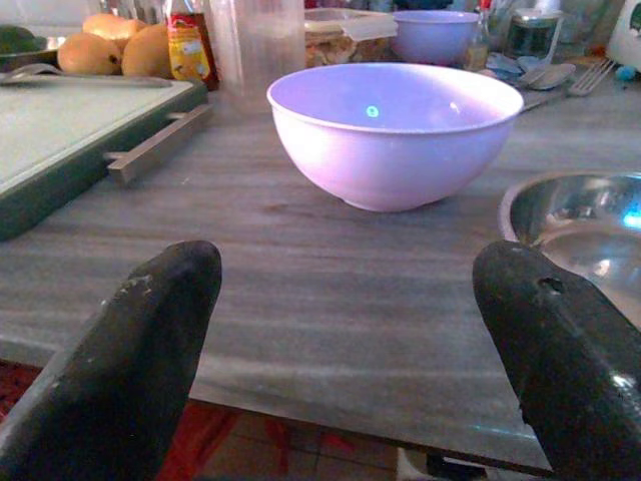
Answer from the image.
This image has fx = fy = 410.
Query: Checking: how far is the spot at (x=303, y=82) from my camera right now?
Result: 26.4 cm
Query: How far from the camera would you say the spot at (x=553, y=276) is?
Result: 7.6 cm
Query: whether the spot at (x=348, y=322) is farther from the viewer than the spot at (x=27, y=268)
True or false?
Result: False
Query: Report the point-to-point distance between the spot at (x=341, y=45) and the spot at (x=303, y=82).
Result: 22.8 cm
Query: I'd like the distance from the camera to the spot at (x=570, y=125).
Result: 36.4 cm
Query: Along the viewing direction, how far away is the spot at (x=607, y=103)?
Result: 41.6 cm
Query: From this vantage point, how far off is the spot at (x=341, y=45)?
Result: 45.6 cm
